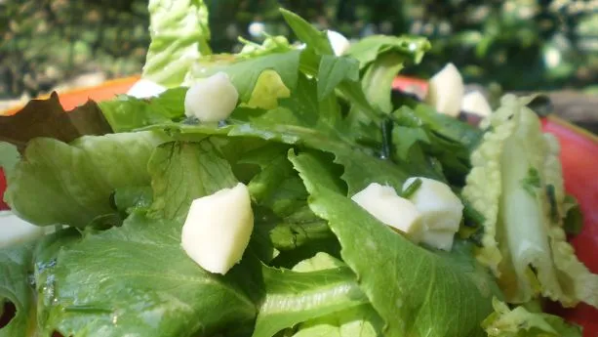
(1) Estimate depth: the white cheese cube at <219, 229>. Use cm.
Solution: 18cm.
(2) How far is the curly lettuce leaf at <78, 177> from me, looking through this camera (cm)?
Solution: 20cm.
